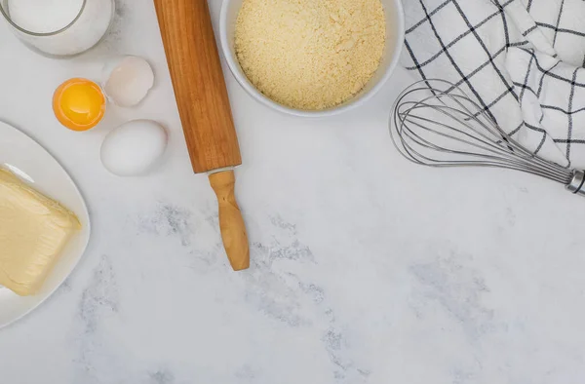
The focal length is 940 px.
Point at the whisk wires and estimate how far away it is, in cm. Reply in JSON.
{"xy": [458, 133], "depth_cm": 80.4}
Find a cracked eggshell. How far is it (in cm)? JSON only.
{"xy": [127, 80], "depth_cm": 77.7}
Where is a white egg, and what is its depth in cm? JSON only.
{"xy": [134, 147], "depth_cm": 75.0}
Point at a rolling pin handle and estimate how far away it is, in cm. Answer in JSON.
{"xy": [231, 219], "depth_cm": 77.2}
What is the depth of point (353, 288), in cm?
81.5
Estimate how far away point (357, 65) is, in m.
0.745
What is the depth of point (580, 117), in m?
0.773
